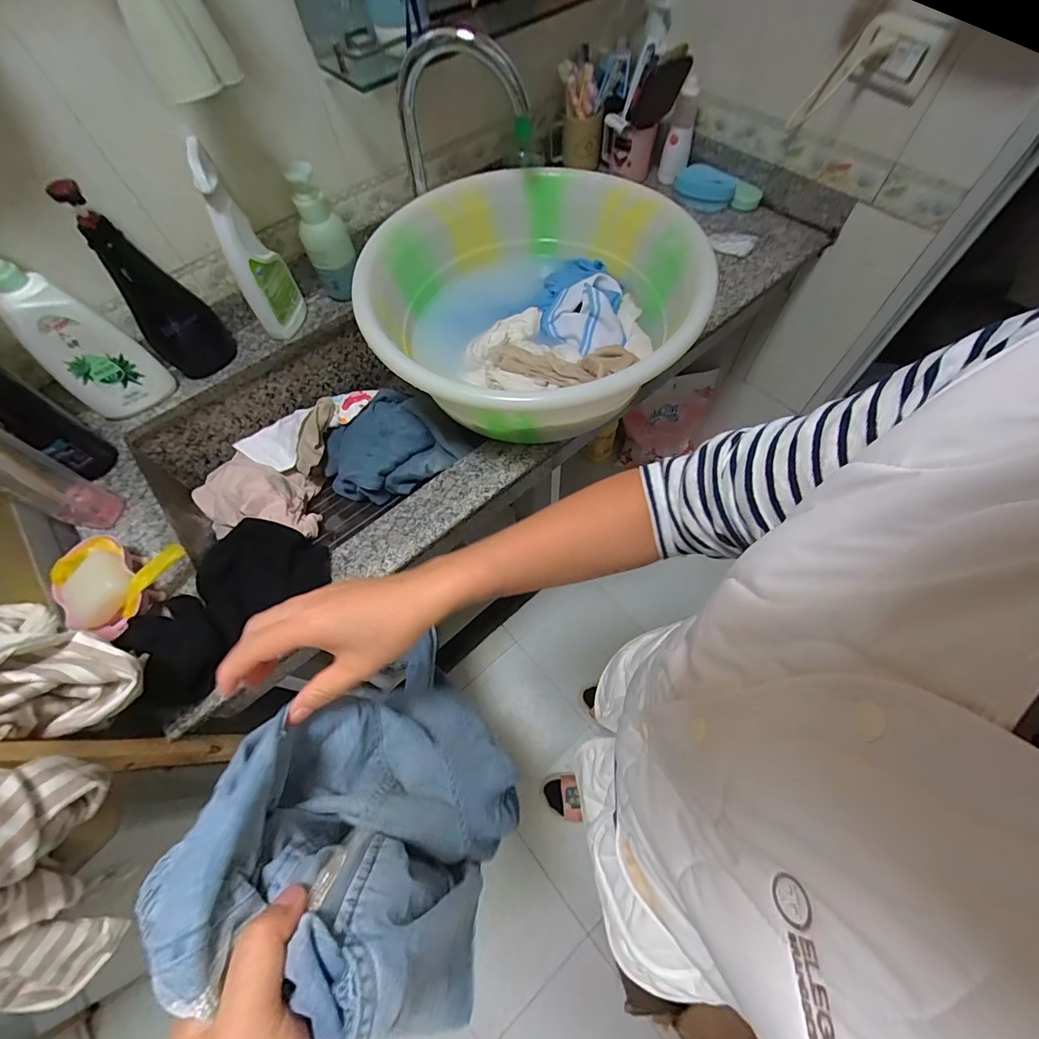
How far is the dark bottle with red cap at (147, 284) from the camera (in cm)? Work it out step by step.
Endpoints: (57, 179), (217, 371)
Physical size ≈ 36.0 cm
Size in pixels = √((217 − 57)² + (371 − 179)²) = 250 px
Focal length ≈ 450 px
Depth = focal length × physical size ÷ size in pixels = 450 × 36.0 ÷ 250 = 64.8 cm
